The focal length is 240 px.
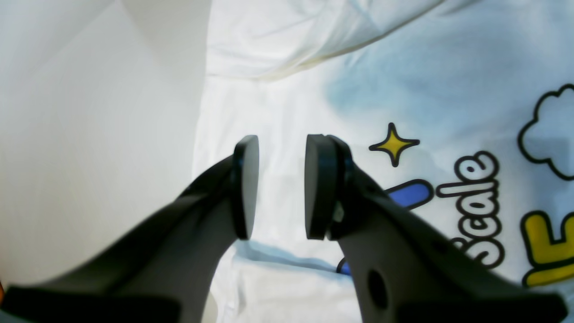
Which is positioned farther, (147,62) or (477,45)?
(147,62)

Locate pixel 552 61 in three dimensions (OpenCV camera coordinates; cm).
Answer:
(15.5, -6.1, 14.1)

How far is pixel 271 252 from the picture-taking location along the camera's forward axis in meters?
0.217

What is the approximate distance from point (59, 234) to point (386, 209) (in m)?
0.454

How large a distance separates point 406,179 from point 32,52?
1.592ft

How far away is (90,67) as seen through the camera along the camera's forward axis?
11.02 inches

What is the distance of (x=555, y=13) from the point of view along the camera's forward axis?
0.138 m

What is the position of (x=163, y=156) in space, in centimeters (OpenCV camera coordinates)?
(-13.4, -0.8, 25.3)

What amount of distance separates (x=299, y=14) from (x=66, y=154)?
340mm

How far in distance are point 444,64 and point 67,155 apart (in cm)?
42.3

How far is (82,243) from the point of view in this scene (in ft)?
1.057

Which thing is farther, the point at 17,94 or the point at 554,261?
the point at 17,94

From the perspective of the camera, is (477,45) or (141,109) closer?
(477,45)

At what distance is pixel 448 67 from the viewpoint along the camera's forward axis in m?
0.161

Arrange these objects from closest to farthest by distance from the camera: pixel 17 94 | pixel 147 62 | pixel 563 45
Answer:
1. pixel 563 45
2. pixel 147 62
3. pixel 17 94

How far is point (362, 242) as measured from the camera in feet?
0.273

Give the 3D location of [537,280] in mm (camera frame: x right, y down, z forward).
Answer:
(162, 76, 156)

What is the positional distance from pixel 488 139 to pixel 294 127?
5.25 inches

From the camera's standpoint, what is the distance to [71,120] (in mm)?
301

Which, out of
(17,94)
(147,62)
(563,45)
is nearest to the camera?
(563,45)

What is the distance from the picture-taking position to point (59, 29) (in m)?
0.294

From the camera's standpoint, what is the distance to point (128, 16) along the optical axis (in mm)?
252

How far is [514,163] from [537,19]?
8.6 cm
